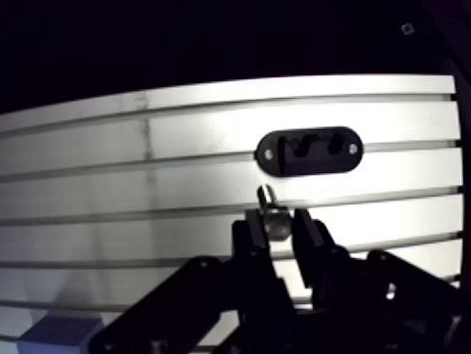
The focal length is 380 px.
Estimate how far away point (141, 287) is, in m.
0.37
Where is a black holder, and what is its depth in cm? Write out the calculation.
Position in the image: (309, 152)
Edges: (307, 129), (311, 175)
Apparent size = √((311 - 307)² + (175 - 129)²) = 46 px
True size ≈ 4.4 cm
Distance = focal length × true size / apparent size = 380 × 4.4 / 46 = 36.3 cm
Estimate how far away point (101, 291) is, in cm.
37.8
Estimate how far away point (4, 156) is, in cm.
37.8
